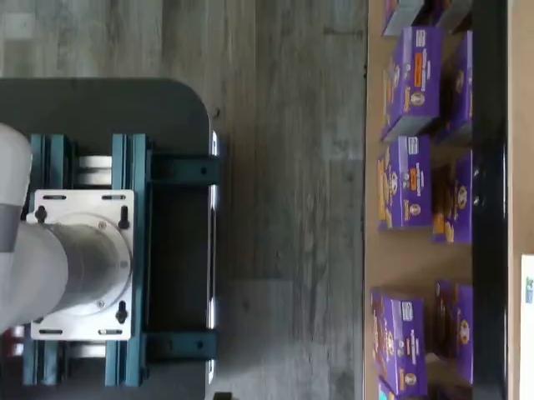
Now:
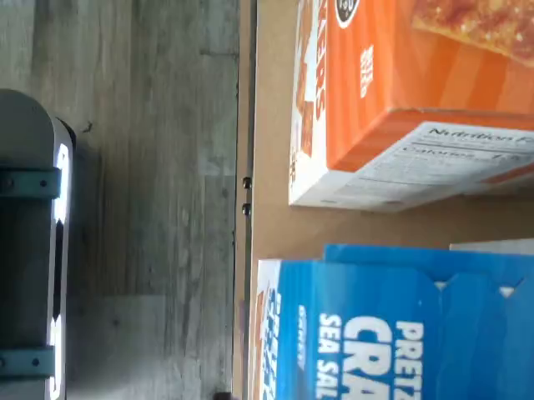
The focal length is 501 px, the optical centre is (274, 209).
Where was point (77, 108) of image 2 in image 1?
[205, 95]
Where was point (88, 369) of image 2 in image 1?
[221, 349]
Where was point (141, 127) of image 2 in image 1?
[266, 112]
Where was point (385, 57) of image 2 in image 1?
out of view
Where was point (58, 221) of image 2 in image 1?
[212, 207]
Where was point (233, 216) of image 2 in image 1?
[360, 201]
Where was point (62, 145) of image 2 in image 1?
[213, 132]
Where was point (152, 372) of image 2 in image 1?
[281, 355]
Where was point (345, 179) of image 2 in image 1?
out of view
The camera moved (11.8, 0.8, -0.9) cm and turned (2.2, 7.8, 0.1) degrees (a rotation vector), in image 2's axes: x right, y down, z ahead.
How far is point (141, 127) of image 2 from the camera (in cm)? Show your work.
Match in image 1: (266, 112)
Lens distortion: small
Corrected for the turn = (266, 112) rotated by (-2.2, -7.8, -0.1) degrees = (197, 131)
Shift in x = 197 - 141 = 56 px
Pixels from centre = 197 - 274 = -77 px
Depth = (focal length × move right - pixels from centre × move ahead) / shift = (501 × 11.8 - (-77) × (-0.9)) / 56 = (5911.8 - 69.3) / 56 = 5842.5 / 56 = 104.3 cm
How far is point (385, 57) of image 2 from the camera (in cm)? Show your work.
Match in image 1: out of view, so can't triangulate
Depth by eye ≈ 12.9 cm
